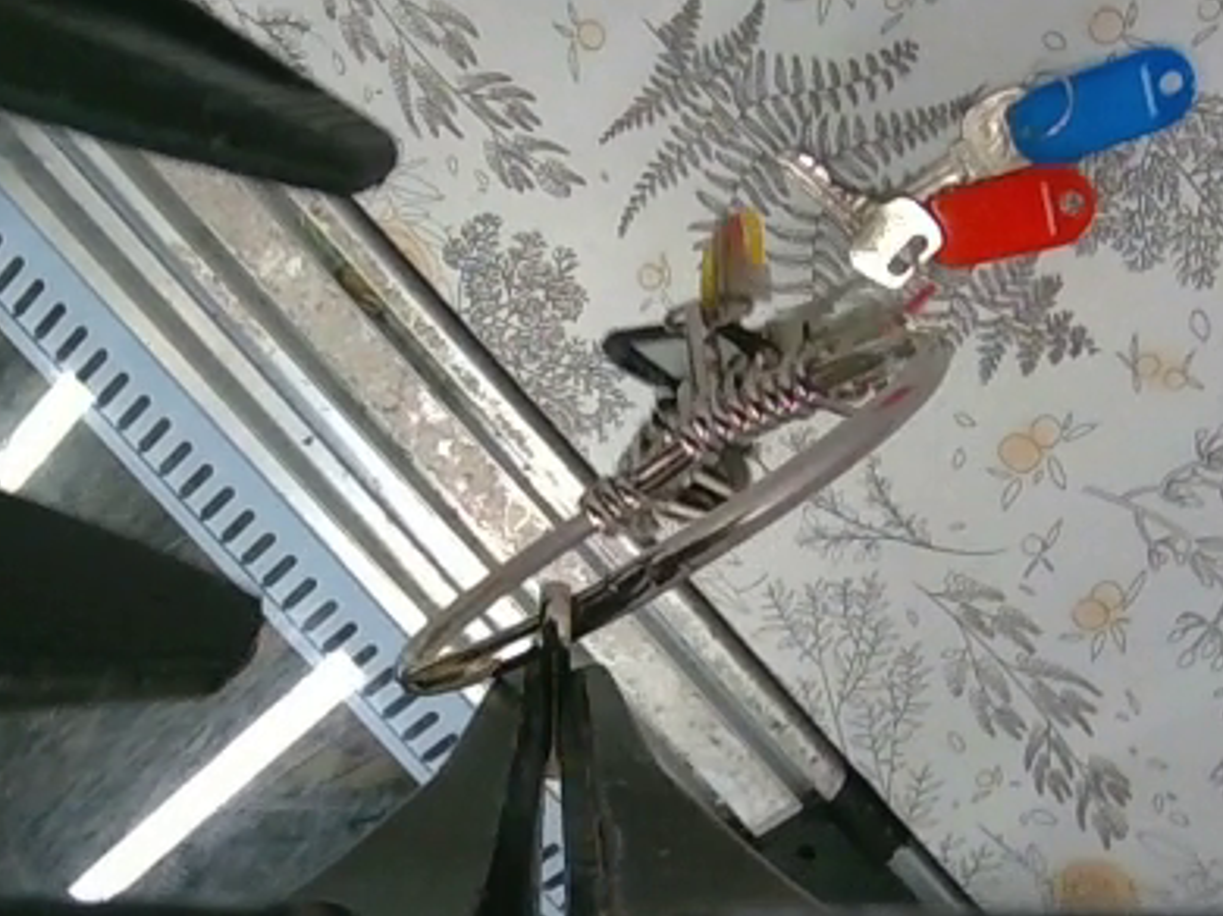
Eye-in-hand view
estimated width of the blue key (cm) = 2.1
